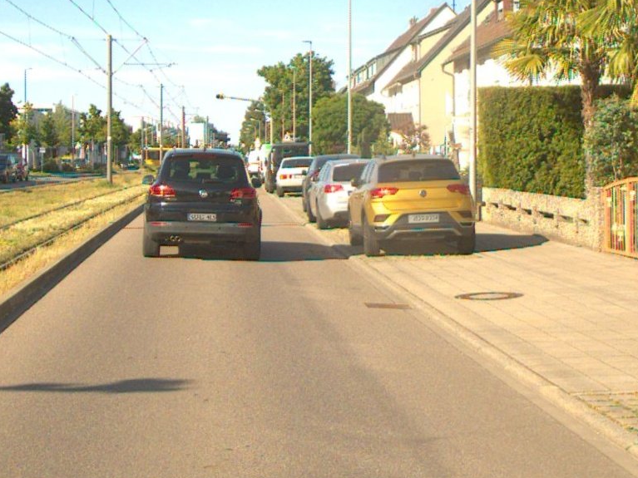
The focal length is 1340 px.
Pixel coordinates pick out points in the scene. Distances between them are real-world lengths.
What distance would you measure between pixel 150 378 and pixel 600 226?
12967mm

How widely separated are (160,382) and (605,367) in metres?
3.33

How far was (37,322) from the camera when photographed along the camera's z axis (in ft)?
40.8

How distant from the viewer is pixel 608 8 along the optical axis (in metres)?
21.8

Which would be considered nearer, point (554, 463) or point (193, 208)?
point (554, 463)

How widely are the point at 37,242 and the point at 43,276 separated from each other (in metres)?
7.41

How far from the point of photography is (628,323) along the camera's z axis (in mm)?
12538

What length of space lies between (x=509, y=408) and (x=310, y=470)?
2.24m

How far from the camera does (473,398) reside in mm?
8955

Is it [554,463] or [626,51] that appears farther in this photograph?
[626,51]

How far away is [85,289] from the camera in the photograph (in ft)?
50.5

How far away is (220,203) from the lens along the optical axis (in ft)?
65.1

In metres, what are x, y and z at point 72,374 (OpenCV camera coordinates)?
(-1.73, 0.91, 9.42)

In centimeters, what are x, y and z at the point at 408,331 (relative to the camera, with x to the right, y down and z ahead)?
(82, 81, 1256)

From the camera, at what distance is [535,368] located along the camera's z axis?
10437 millimetres

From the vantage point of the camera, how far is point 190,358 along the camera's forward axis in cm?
1039

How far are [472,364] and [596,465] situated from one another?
3522 millimetres

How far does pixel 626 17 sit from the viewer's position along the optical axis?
1049 inches

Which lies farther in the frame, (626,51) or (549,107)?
(549,107)

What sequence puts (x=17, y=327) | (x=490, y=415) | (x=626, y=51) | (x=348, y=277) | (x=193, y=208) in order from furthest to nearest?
(x=626, y=51)
(x=193, y=208)
(x=348, y=277)
(x=17, y=327)
(x=490, y=415)

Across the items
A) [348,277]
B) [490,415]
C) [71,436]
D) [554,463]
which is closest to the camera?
[554,463]

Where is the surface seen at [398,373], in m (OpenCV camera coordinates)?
(0.57, 0.94, 9.96)

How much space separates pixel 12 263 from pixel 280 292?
4.67 m
